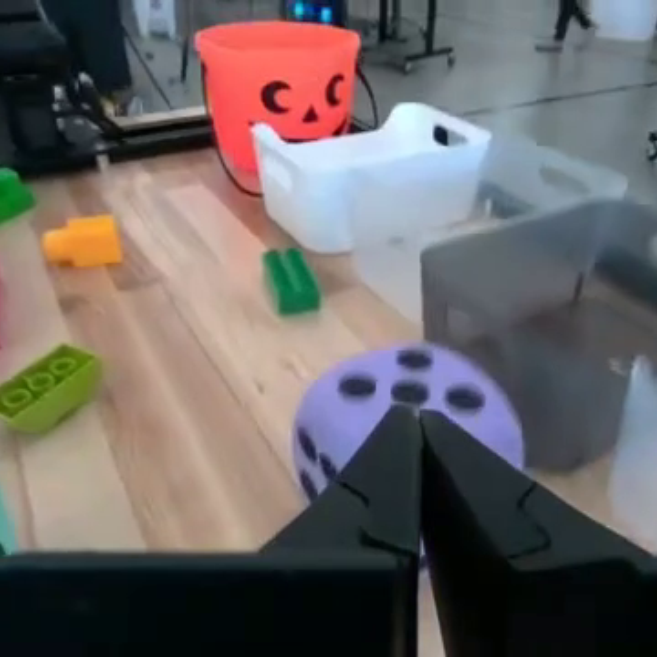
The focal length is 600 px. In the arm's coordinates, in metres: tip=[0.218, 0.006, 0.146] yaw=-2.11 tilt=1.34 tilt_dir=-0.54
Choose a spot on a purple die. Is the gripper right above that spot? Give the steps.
Purple die: at (417, 375)
Where the gripper would land: below the image
Offset right in the image ~ 0.013 m
Offset up in the image ~ 0.130 m
Image right, in the arm's axes = (cos(yaw), sin(yaw)) = (cos(-2.11), sin(-2.11)) = (-0.513, -0.858)
Image up, in the arm's axes = (-sin(yaw), cos(yaw)) = (0.858, -0.513)
Move = offset right * image right + offset up * image up = 0.013 * (-0.513, -0.858) + 0.130 * (0.858, -0.513) = (0.105, -0.078) m
Goal = tip + move = (0.218, 0.006) + (0.105, -0.078) = (0.323, -0.072) m
Distance to move = sqrt(0.105**2 + (-0.078)**2) = 0.131 m
Lined up (within 0.02 m)? 0.131 >= 0.02, so no
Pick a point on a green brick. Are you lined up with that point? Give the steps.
Green brick: at (35, 400)
Where the gripper would land: below the image
Offset right in the image ~ -0.197 m
Offset up in the image ~ 0.176 m
Image right, in the arm's axes = (cos(yaw), sin(yaw)) = (cos(-2.11), sin(-2.11)) = (-0.513, -0.858)
Image up, in the arm's axes = (-sin(yaw), cos(yaw)) = (0.858, -0.513)
Move = offset right * image right + offset up * image up = -0.197 * (-0.513, -0.858) + 0.176 * (0.858, -0.513) = (0.252, 0.079) m
Goal = tip + move = (0.218, 0.006) + (0.252, 0.079) = (0.470, 0.085) m
Distance to move = sqrt(0.252**2 + 0.079**2) = 0.264 m
Lined up (within 0.02 m)? 0.264 >= 0.02, so no
